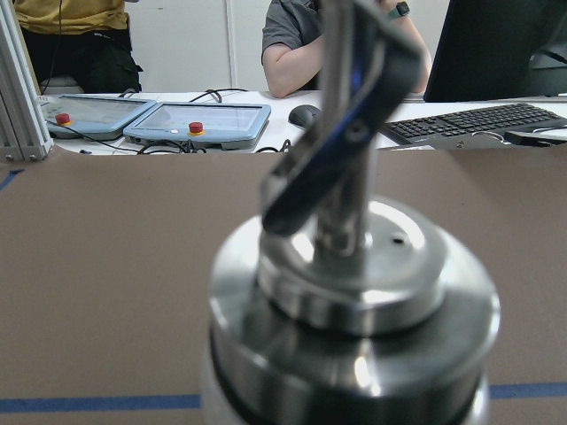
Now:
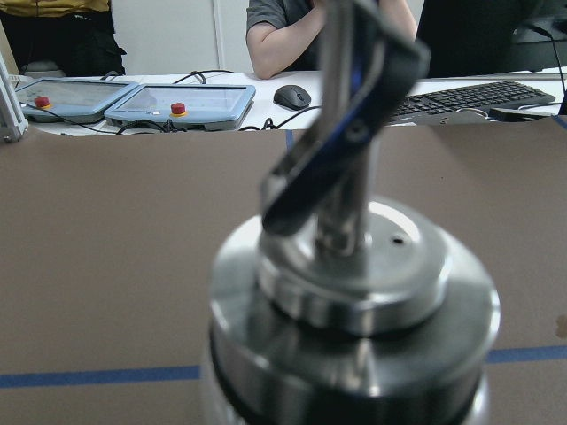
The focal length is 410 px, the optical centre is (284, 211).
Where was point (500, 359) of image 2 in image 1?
[530, 394]
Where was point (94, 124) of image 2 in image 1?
[112, 141]
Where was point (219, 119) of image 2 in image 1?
[236, 139]
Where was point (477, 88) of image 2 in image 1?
[491, 110]
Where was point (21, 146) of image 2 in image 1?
[46, 165]
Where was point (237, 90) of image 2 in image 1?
[253, 110]
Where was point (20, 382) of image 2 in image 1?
[52, 407]
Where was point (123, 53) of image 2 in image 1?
[140, 70]
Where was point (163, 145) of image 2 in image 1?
[184, 166]
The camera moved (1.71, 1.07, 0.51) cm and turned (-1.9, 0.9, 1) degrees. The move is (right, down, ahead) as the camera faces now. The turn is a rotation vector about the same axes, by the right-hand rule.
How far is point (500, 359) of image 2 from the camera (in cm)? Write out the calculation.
In image 1: (530, 394)
Lens distortion: small
With the camera's turn undone = (530, 394) rotated by (1.9, -0.9, -1) degrees = (521, 372)
Shift in x = 521 − 500 = 21 px
Pixels from centre = 521 − 284 = 237 px
Depth = (focal length × move right − pixels from centre × move ahead) ÷ shift = (410 × 1.71 − 237 × 0.51) ÷ 21 = (701.1 − 120.87) ÷ 21 = 580.23 ÷ 21 = 27.6 cm
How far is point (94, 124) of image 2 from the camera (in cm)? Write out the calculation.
In image 1: (112, 141)
Lens distortion: small
With the camera's turn undone = (112, 141) rotated by (1.9, -0.9, -1) degrees = (102, 130)
Shift in x = 102 − 94 = 8 px, too small to triangulate
Depth ≈ 90.3 cm
